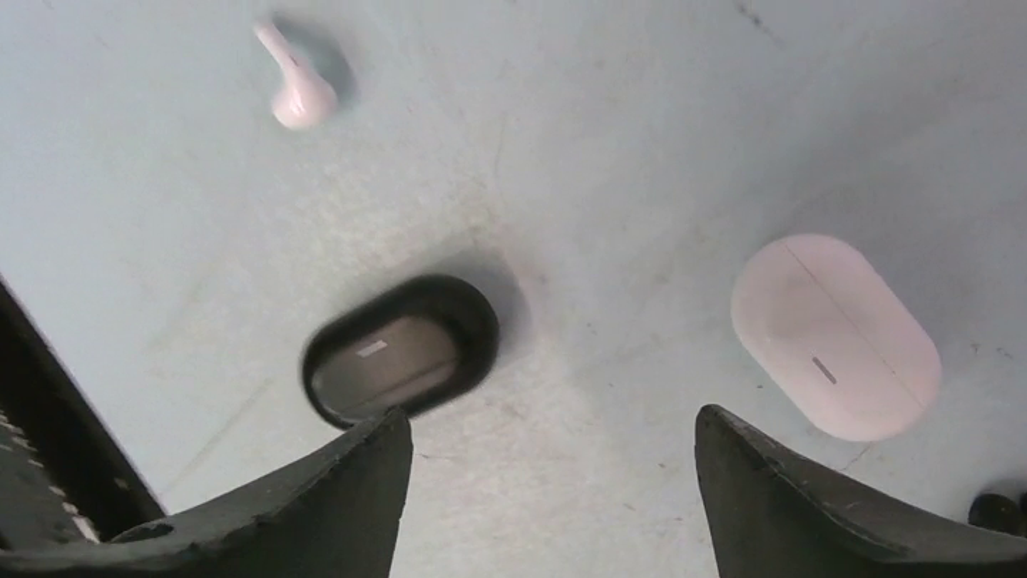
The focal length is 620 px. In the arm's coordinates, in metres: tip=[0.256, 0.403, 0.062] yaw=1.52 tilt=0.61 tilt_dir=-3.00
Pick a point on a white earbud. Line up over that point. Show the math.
White earbud: pixel (301, 106)
Where the gripper would land: (572, 353)
Error right in the image: about -0.076 m
Error up in the image: about 0.075 m
Image right, in the arm's axes = (cos(yaw), sin(yaw)) = (cos(1.52), sin(1.52)) = (0.051, 0.999)
Image up, in the arm's axes = (-sin(yaw), cos(yaw)) = (-0.999, 0.051)
Move = error right * image right + error up * image up = -0.076 * (0.051, 0.999) + 0.075 * (-0.999, 0.051) = (-0.079, -0.072) m
Goal = tip + move = (0.256, 0.403) + (-0.079, -0.072) = (0.177, 0.331) m
Distance to move = sqrt((-0.079)^2 + (-0.072)^2) = 0.107 m
Lined up before the move (within 0.02 m)? 0.107 >= 0.02, so no
